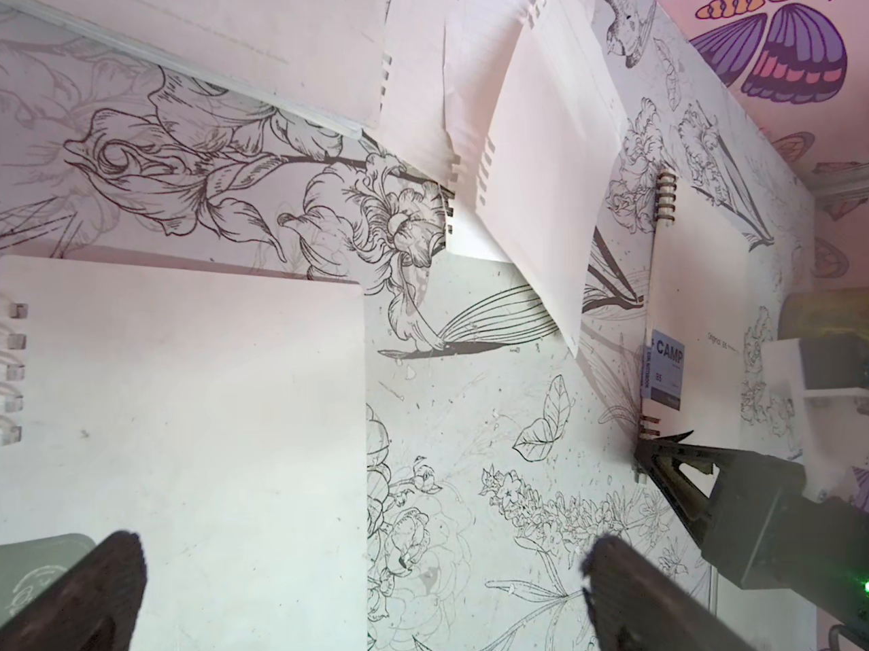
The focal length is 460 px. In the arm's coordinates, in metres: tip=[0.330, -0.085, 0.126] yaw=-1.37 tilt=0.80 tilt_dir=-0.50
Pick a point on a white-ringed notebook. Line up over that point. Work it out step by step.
White-ringed notebook: at (175, 440)
Where the gripper would land: (217, 462)
Error right in the picture ~ -0.016 m
Error up in the picture ~ 0.009 m
Picture right, in the arm's axes = (cos(yaw), sin(yaw)) = (cos(-1.37), sin(-1.37)) = (0.199, -0.980)
Picture up, in the arm's axes = (-sin(yaw), cos(yaw)) = (0.980, 0.199)
Move = error right * picture right + error up * picture up = -0.016 * (0.199, -0.980) + 0.009 * (0.980, 0.199) = (0.006, 0.017) m
New position = tip + move = (0.330, -0.085) + (0.006, 0.017) = (0.336, -0.068) m
Length of the move = sqrt(0.006**2 + 0.017**2) = 0.018 m
Already lined up (within 0.02 m)? 0.018 < 0.02, so yes
